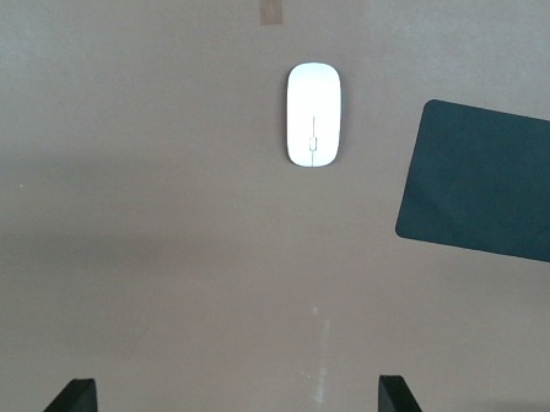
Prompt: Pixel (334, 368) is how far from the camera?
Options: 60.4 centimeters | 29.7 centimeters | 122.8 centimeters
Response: 60.4 centimeters

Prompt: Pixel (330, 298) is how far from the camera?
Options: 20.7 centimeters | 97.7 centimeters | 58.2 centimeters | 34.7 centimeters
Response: 58.2 centimeters

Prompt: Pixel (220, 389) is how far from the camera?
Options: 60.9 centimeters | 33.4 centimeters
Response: 60.9 centimeters

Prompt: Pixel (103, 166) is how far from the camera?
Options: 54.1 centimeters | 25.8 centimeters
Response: 54.1 centimeters

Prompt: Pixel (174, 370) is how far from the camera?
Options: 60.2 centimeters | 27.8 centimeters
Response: 60.2 centimeters

